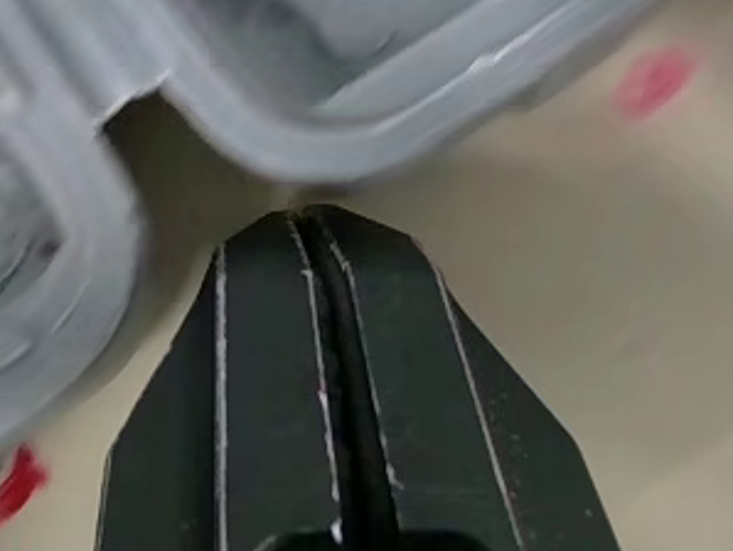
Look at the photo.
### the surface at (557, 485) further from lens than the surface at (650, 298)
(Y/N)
N

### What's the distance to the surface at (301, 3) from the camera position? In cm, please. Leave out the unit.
10.0

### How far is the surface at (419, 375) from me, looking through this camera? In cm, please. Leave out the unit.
6.9

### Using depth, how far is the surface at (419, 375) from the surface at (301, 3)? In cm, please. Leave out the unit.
4.8

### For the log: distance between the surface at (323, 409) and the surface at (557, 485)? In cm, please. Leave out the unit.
1.5

